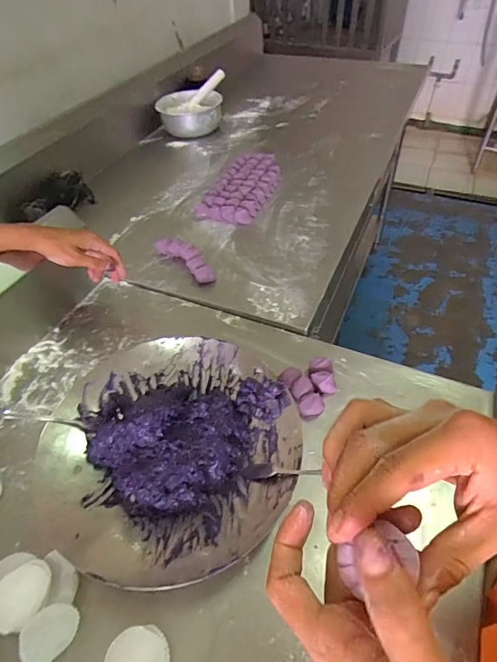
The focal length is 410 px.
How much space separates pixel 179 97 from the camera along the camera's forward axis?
1270 mm

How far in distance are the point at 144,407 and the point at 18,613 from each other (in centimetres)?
24.1

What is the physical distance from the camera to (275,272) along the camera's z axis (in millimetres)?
784

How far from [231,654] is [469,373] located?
1634 mm

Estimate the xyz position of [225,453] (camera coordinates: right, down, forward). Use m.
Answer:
(-0.028, 0.150, 0.505)

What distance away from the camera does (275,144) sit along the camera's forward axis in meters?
1.185

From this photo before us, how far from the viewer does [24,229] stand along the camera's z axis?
603 mm

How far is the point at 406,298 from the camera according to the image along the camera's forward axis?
213.0cm

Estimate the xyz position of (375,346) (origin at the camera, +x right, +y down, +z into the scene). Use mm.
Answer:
(556, 69, 1799)

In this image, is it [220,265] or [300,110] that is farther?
[300,110]

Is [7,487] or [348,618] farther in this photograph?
[7,487]

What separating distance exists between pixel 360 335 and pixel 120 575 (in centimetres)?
156.4

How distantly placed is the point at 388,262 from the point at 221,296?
182.2 cm

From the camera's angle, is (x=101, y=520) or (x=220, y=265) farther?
(x=220, y=265)

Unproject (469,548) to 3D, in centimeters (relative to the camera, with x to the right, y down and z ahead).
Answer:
(10.6, 10.5, 19.8)

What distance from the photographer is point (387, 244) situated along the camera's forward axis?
2.431 meters

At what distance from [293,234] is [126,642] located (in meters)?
0.726

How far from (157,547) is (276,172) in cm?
83.9

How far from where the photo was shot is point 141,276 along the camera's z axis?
31.06 inches

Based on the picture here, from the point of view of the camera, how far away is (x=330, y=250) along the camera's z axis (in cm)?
84.1

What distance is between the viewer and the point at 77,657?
0.397 meters

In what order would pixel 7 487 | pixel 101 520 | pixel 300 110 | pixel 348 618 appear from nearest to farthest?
1. pixel 348 618
2. pixel 101 520
3. pixel 7 487
4. pixel 300 110

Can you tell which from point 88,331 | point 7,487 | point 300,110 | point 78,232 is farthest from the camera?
point 300,110
